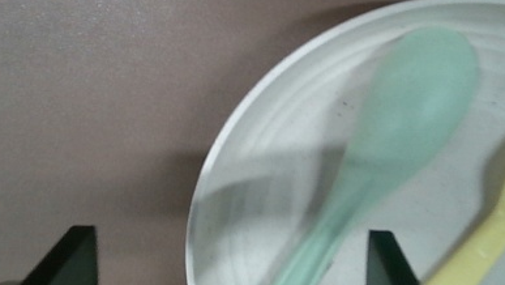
1. to get to the green spoon, which way does the gripper go and how far on each axis
Options: left: 6.8cm, up: 5.5cm and forward: 2.5cm | left: 6.8cm, down: 5.5cm and forward: 2.5cm | right: 6.8cm, up: 5.5cm and forward: 2.5cm | right: 6.8cm, down: 5.5cm and forward: 2.5cm
right: 6.8cm, up: 5.5cm and forward: 2.5cm
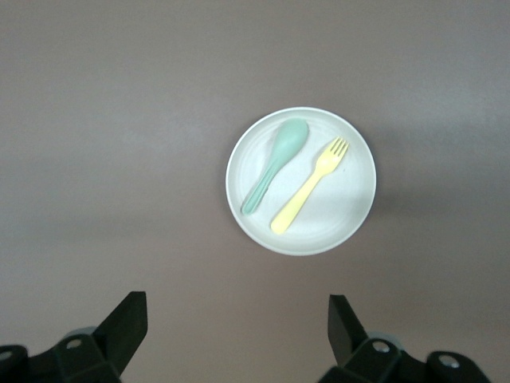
2. to get to the pale round plate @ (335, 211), which way does the gripper go and how far on each axis
Options: right: 12.1cm, up: 1.5cm and forward: 27.6cm | left: 12.1cm, up: 1.5cm and forward: 27.6cm
right: 12.1cm, up: 1.5cm and forward: 27.6cm
